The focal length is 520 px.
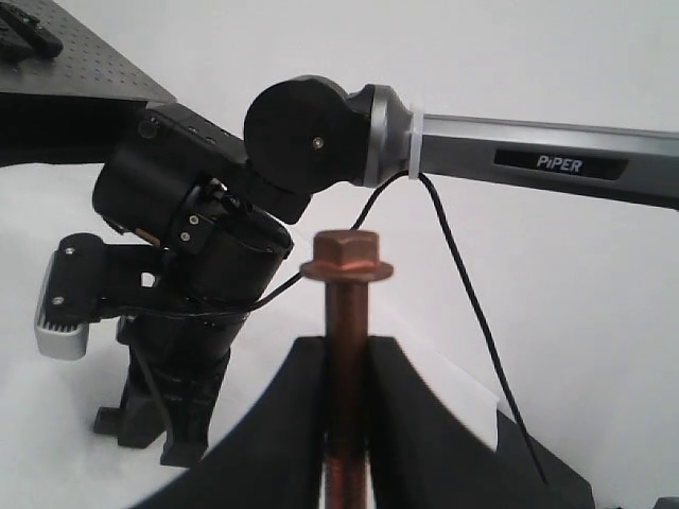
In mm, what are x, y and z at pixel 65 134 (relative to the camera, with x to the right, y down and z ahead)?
(-345, -123, 664)

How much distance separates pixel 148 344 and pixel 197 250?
6.1cm

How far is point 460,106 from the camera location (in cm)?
67.5

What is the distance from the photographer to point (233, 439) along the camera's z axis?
3.01 inches

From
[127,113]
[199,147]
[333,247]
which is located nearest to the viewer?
[333,247]

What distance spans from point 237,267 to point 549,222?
0.517m

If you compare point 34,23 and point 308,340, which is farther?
point 34,23

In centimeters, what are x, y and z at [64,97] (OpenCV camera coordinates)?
(-32.5, -15.9, 62.2)

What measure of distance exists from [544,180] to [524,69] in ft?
1.415

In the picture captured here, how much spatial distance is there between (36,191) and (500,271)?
56.2cm

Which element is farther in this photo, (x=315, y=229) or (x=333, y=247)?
(x=315, y=229)

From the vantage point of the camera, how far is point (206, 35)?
2.568 feet

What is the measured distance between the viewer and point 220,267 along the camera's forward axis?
0.905 feet

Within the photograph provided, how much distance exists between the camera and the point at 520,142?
259 mm

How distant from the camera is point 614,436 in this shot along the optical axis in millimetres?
710

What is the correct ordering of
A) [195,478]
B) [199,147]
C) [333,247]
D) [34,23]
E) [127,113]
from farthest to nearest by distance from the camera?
[127,113] > [34,23] > [199,147] > [333,247] > [195,478]

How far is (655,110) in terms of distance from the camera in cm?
60.4

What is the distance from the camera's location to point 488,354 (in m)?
0.737

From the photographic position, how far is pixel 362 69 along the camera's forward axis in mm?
709

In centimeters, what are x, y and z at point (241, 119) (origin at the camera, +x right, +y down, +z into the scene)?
(-15.0, -17.1, 79.4)

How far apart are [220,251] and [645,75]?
0.556 meters

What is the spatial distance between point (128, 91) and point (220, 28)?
16.1cm

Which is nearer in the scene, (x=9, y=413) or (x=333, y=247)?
(x=333, y=247)
